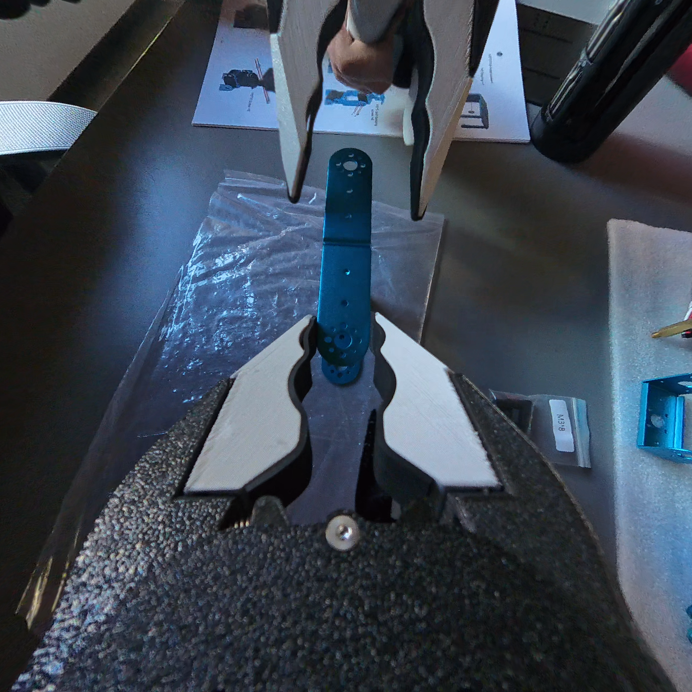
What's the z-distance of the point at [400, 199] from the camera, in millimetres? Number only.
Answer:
229
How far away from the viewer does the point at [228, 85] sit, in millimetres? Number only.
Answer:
262
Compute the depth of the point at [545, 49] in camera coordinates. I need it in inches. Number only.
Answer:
11.0
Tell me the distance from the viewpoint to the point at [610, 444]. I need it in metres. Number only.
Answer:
0.176
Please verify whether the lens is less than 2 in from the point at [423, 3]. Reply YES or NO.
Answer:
NO
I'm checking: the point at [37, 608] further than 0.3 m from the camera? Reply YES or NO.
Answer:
NO
